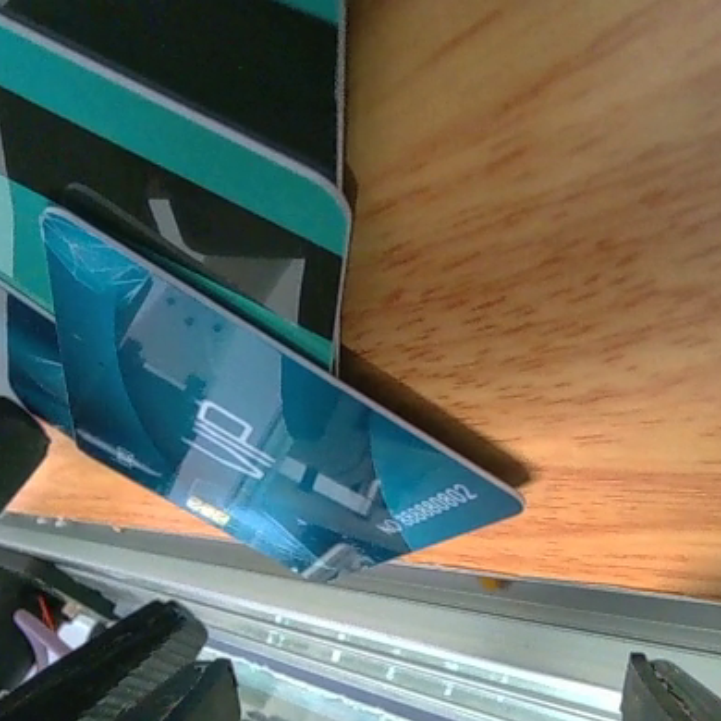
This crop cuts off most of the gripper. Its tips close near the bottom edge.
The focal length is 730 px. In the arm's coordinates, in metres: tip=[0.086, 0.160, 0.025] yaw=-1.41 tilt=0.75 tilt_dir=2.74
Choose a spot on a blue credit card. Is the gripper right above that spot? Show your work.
Blue credit card: pixel (191, 402)
Where the gripper would land: (490, 568)
Error right in the picture ≈ -0.041 m
Error up in the picture ≈ 0.023 m
Picture right, in the arm's axes = (cos(yaw), sin(yaw)) = (cos(-1.41), sin(-1.41)) = (0.160, -0.987)
Picture up, in the arm's axes = (-sin(yaw), cos(yaw)) = (0.987, 0.160)
Move = error right · picture right + error up · picture up = -0.041 · (0.160, -0.987) + 0.023 · (0.987, 0.160) = (0.016, 0.044) m
New position = tip + move = (0.086, 0.160) + (0.016, 0.044) = (0.102, 0.204) m
Distance to move = √(0.016² + 0.044²) = 0.047 m
Lined up (within 0.02 m)? 0.047 ≥ 0.02, so no
